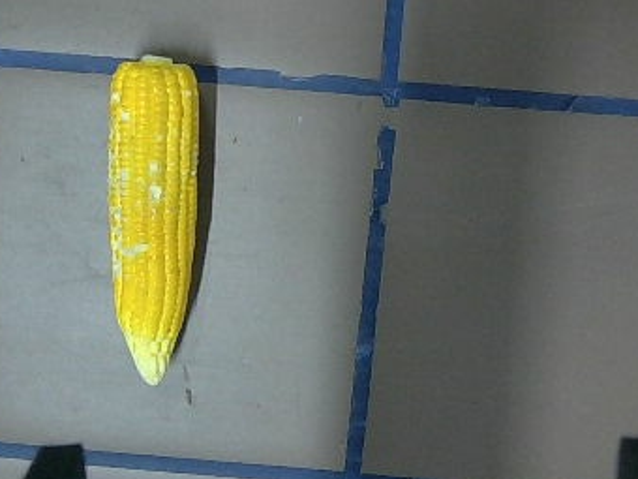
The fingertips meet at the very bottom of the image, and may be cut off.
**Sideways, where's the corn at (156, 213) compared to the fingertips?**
7.9 centimetres to the left

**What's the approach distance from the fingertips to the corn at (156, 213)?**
31.8 centimetres

